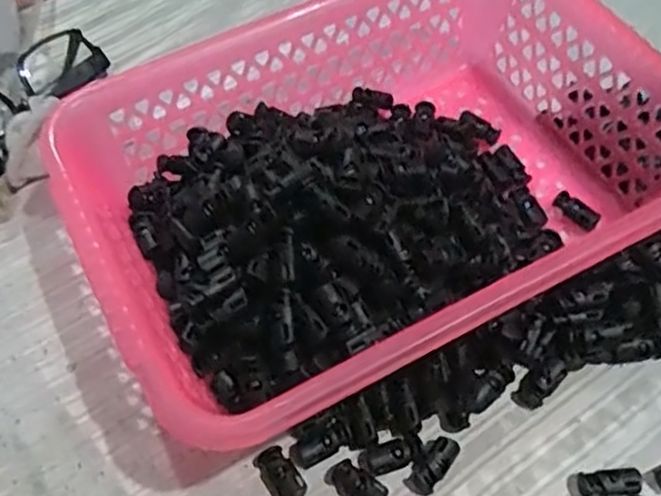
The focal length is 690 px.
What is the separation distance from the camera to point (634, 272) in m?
0.34

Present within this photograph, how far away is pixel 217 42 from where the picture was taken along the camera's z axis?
37.9 centimetres

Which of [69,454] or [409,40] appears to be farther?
[409,40]

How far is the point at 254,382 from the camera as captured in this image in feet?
1.00

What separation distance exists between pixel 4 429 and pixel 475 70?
1.148 feet

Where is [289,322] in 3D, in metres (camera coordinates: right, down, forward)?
(-0.018, 0.033, 0.306)

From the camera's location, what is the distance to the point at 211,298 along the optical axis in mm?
305

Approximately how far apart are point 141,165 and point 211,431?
0.19m

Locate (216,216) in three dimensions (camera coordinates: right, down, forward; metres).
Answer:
(-0.055, -0.015, 0.332)

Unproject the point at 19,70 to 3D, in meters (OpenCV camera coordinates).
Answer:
(-0.208, -0.118, 0.466)

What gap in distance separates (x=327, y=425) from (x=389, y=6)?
0.24m

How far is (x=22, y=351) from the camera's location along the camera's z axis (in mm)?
364

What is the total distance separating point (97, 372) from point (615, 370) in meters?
0.27

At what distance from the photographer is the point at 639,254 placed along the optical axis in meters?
0.34

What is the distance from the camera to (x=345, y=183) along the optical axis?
323 millimetres

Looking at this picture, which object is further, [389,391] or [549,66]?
[549,66]

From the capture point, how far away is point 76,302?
15.07 inches

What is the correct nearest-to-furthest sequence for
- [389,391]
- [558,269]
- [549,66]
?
1. [558,269]
2. [389,391]
3. [549,66]

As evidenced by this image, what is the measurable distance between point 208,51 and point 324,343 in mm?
177

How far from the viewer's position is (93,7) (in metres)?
0.53

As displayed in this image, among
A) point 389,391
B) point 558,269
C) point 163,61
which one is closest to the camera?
point 558,269

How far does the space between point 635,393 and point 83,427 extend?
0.28m

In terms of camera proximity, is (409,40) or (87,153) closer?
(87,153)
